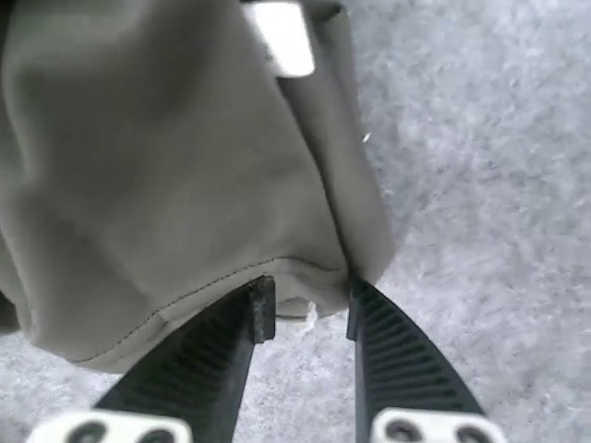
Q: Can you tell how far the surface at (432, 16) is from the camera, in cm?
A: 11.2 centimetres
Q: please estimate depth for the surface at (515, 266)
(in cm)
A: 15.1 centimetres
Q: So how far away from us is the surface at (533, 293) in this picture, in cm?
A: 15.6 centimetres
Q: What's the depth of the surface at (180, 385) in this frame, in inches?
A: 3.4 inches
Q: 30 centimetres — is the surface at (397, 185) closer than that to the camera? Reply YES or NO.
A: YES
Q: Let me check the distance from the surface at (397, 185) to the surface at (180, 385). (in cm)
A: 8.9 centimetres
